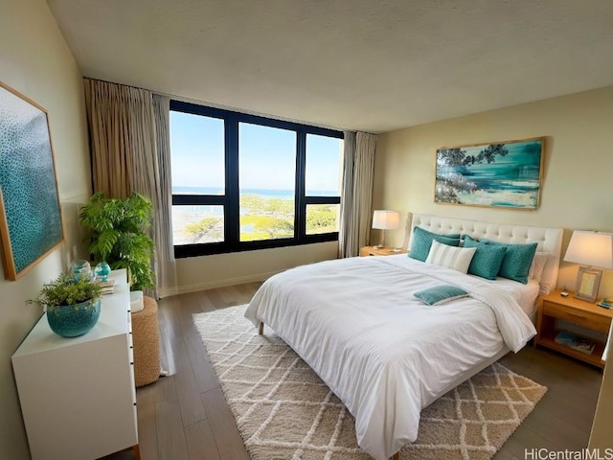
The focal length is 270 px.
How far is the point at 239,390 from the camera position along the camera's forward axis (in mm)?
2002

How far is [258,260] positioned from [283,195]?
3.72 ft

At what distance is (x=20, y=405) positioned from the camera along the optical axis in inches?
45.3

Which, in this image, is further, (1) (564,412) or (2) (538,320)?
(2) (538,320)

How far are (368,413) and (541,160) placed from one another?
10.3 feet

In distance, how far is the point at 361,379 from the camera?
155 cm

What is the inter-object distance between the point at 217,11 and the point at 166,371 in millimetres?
2576

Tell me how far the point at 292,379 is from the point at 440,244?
2.26 metres

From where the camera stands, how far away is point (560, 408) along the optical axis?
6.17 ft

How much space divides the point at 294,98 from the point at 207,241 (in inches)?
89.1

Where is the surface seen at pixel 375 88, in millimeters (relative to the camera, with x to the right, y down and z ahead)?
(697, -1418, 2756)

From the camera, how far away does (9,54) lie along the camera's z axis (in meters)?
1.19

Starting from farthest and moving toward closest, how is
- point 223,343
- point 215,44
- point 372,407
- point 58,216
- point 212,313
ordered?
point 212,313, point 223,343, point 215,44, point 58,216, point 372,407

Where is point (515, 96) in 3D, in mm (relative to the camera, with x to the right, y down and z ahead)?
(2169, -1385, 2846)

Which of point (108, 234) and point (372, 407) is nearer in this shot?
point (372, 407)

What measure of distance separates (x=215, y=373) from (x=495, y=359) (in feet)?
7.44

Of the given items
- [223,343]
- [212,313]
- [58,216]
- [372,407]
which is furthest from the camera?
[212,313]

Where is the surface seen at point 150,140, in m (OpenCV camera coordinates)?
(-1.80, -1.03, 3.17)

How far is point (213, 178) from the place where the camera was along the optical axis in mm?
3844

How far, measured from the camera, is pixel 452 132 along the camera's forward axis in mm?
3756

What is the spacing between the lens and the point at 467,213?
3641 mm

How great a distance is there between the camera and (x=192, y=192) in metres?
3.73
